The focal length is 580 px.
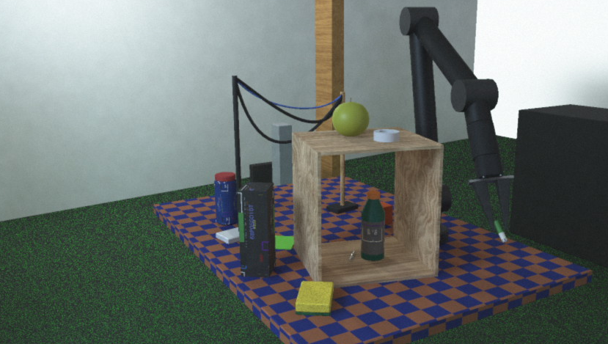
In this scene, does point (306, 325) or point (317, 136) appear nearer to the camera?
point (306, 325)

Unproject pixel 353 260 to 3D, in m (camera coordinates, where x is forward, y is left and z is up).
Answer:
(1.342, -0.116, -0.207)

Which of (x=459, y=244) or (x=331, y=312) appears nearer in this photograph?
(x=331, y=312)

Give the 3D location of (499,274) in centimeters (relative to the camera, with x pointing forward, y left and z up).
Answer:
(127.1, -43.2, -22.6)

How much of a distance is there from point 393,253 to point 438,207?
208 millimetres

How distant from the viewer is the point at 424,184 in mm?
1289

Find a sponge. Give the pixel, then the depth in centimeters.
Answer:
(315,298), 111.3 centimeters

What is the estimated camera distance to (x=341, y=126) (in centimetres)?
127.7

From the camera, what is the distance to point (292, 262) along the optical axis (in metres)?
1.355

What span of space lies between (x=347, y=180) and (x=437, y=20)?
0.797 m

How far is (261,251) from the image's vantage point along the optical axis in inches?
49.52

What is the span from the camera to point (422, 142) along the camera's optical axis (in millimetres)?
1228

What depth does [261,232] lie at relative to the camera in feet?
4.093

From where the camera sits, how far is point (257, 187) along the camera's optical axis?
4.112 feet

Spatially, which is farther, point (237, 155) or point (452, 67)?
point (237, 155)

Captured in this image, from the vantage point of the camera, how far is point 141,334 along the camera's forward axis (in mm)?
2350

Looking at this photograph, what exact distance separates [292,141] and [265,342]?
3.885ft

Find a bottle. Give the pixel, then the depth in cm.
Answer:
(372, 228), 132.0 cm

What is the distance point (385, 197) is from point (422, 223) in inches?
22.00

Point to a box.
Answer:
[257, 229]
